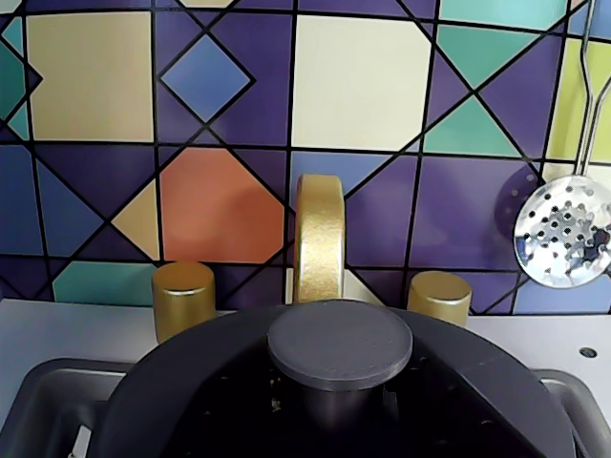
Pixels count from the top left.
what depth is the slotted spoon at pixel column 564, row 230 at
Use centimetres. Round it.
28 cm, roughly.
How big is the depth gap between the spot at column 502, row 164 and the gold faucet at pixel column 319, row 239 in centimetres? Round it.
by 8 cm
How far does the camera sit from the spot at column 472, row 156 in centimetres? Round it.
The spot at column 472, row 156 sits about 28 cm away.
